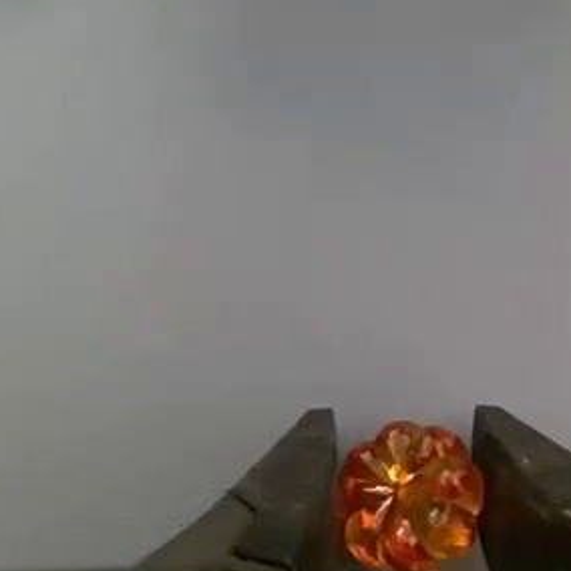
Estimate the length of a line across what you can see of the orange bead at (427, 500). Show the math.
Real size ~ 1.9 cm
Edges: (342, 500), (483, 500)
Size in pixels = 483 - 342 = 141 px
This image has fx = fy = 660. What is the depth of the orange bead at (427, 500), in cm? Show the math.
Distance = focal length * real size / size in pixels = 660 * 1.9 / 141 = 8.9 cm
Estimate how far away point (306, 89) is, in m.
0.13
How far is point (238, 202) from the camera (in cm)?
12.2
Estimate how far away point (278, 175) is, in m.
0.12
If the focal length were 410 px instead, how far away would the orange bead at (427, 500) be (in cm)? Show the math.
Distance = focal length * real size / size in pixels = 410 * 1.9 / 141 = 5.5 cm
